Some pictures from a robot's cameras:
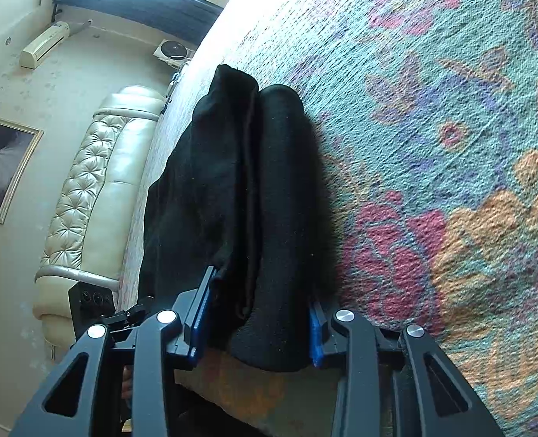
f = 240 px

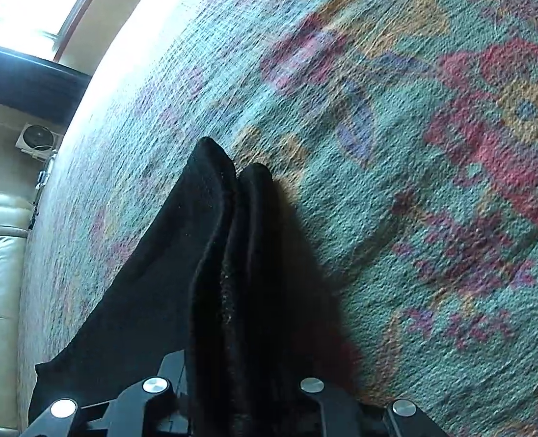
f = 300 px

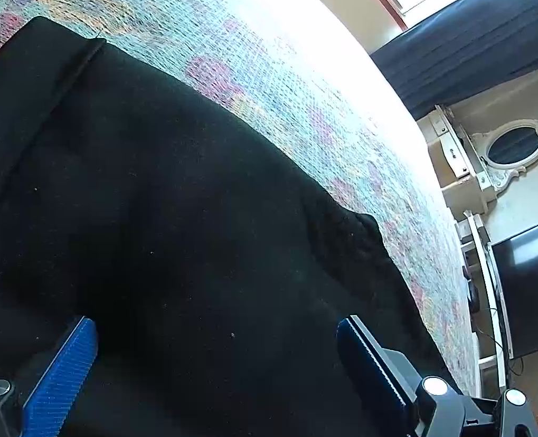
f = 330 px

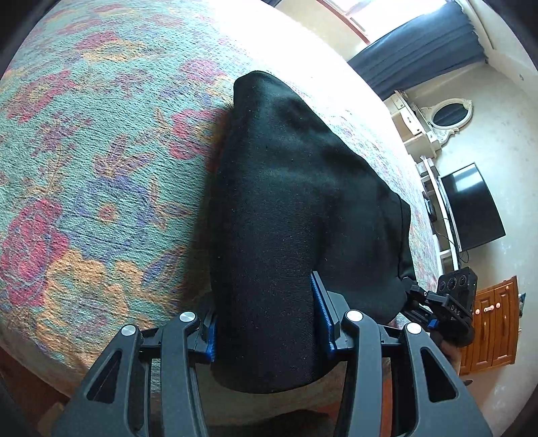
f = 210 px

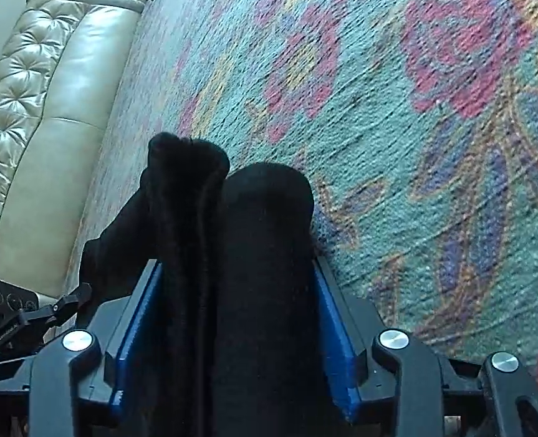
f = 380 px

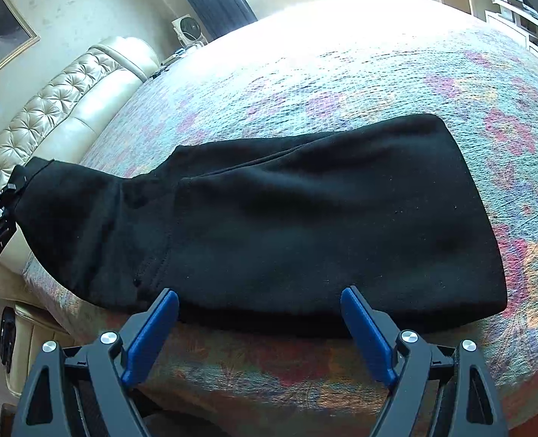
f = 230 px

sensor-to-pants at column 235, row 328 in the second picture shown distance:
9 cm
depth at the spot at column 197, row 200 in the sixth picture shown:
22 cm
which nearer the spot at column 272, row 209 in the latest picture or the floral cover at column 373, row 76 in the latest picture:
the spot at column 272, row 209 in the latest picture
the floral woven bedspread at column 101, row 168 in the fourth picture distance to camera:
9 cm
